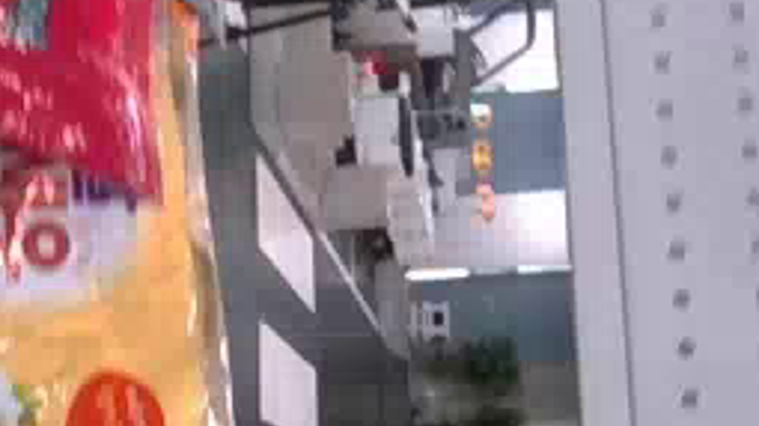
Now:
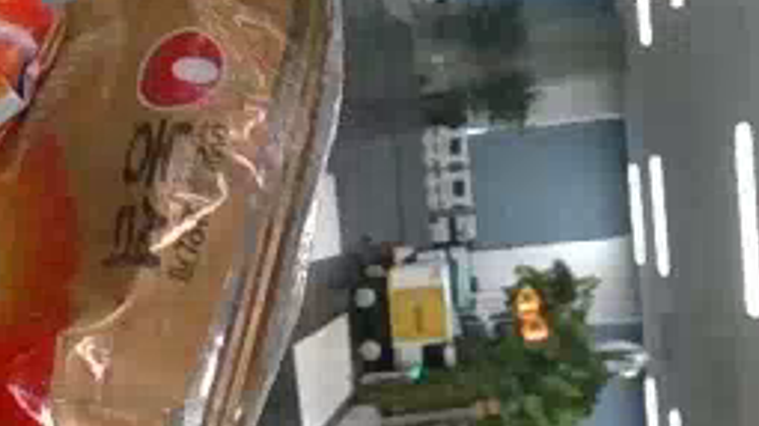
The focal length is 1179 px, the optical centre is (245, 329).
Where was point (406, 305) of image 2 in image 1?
out of view
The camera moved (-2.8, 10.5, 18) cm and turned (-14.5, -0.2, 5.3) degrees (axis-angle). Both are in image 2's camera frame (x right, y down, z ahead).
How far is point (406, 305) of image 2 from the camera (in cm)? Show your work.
In image 1: out of view, so can't triangulate
Depth by eye ≈ 704.5 cm
